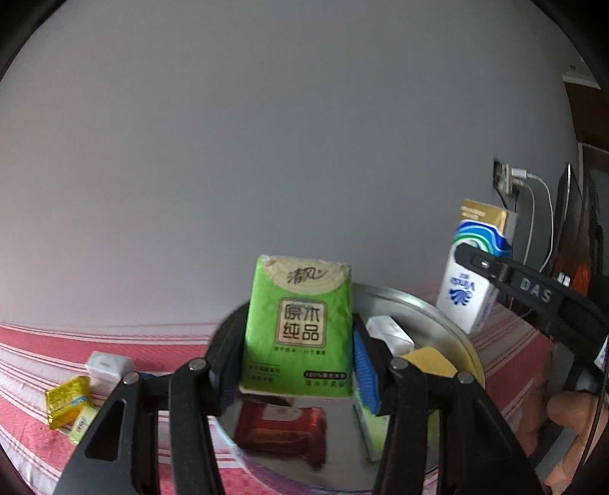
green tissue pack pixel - (298, 324)
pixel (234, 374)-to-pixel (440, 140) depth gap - 27.4 centimeters
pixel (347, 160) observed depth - 31.8 centimeters
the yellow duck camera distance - No yellow duck in view
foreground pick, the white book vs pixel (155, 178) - No white book visible
